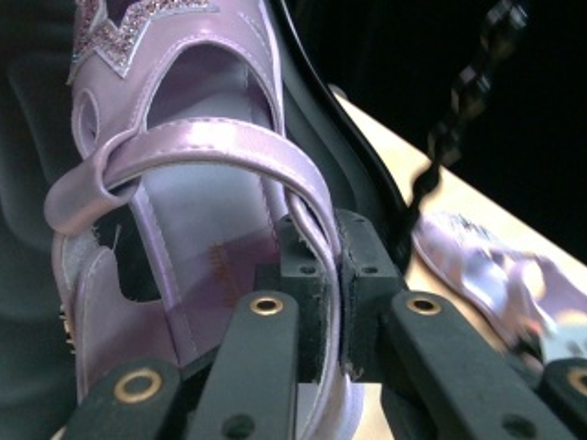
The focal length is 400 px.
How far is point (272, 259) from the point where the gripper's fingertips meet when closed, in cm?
2.1

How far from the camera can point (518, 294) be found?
0.34 m

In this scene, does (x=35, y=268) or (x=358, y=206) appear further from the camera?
(x=358, y=206)

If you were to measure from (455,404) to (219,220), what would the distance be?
9.4cm

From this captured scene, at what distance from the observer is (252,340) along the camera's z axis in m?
0.07

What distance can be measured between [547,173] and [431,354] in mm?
1216

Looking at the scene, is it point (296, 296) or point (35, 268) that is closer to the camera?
point (296, 296)

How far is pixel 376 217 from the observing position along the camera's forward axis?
0.26m

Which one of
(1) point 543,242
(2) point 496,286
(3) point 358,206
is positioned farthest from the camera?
(1) point 543,242

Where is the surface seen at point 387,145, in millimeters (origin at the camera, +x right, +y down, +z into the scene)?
(126, -99, 537)

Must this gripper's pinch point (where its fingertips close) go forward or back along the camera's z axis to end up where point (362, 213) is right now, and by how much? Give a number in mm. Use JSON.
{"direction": "forward", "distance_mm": 141}

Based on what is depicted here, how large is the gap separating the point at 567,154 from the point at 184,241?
3.828 ft

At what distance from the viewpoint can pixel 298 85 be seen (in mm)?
267

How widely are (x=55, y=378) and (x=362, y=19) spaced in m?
1.59

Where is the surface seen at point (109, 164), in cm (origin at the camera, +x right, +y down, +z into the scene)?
(-3.9, -1.2, 8.2)

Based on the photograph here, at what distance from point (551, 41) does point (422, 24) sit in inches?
16.75

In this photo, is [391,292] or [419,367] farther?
[391,292]

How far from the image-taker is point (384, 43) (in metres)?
1.43

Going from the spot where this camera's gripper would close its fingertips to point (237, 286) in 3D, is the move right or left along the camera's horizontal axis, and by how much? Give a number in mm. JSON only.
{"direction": "left", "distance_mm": 24}

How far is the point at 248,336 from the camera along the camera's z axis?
66mm

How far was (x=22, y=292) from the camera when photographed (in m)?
0.16

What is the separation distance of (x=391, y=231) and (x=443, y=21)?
4.047 feet

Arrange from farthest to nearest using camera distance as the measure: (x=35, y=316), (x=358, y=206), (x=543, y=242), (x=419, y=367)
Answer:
(x=543, y=242), (x=358, y=206), (x=35, y=316), (x=419, y=367)

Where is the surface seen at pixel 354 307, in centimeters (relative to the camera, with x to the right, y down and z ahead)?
(1.3, 1.8, 8.4)

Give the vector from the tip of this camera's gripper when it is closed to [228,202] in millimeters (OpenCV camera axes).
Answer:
(-28, -13, 18)

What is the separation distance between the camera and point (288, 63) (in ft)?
0.88

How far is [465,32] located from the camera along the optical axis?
119.4 cm
